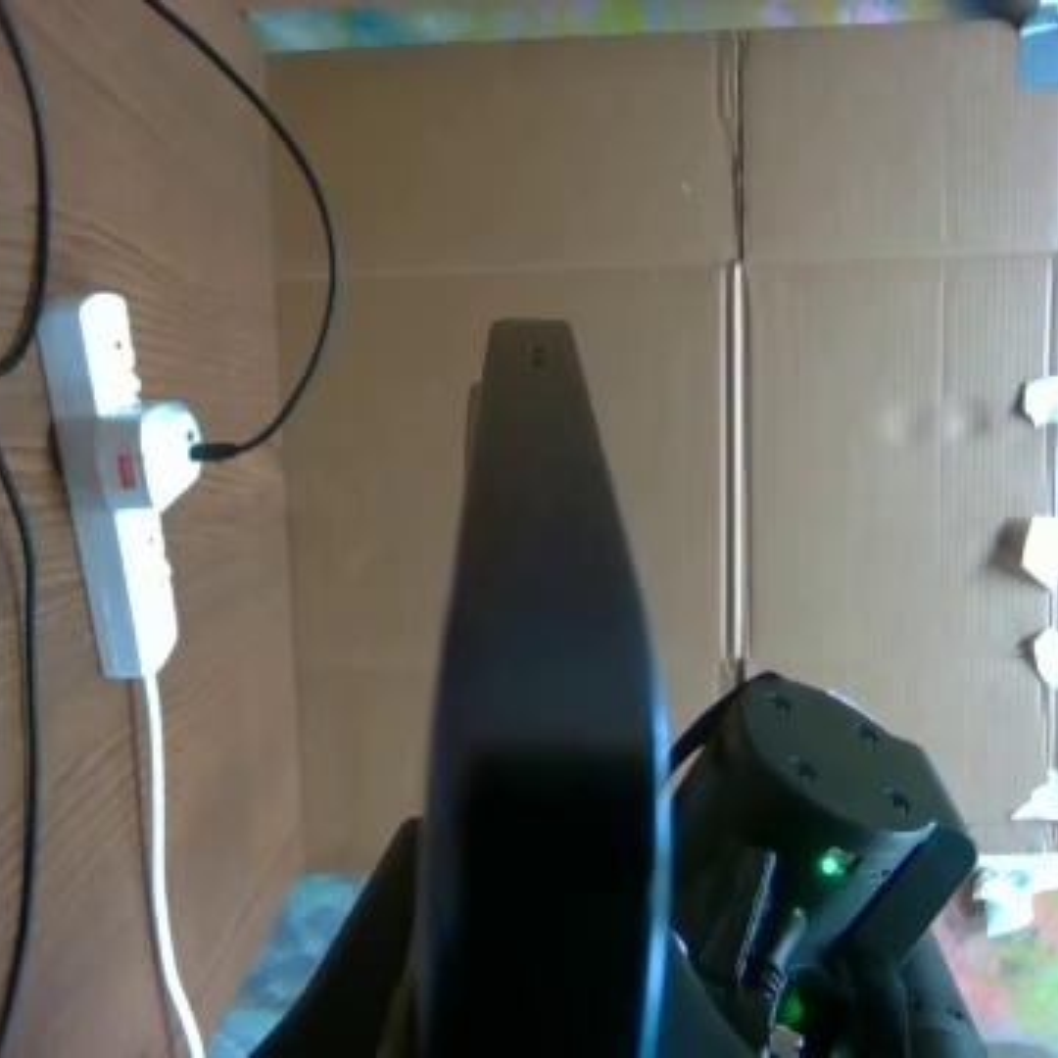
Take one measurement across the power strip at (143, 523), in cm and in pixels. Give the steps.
Actual span ≈ 20.0 cm
Opposite edges: (101, 295), (167, 653)
Apparent span = √((167 - 101)² + (653 - 295)²) = 364 px
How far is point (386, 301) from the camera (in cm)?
91.5
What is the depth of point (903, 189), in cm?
87.6
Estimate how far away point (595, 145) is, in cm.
88.9
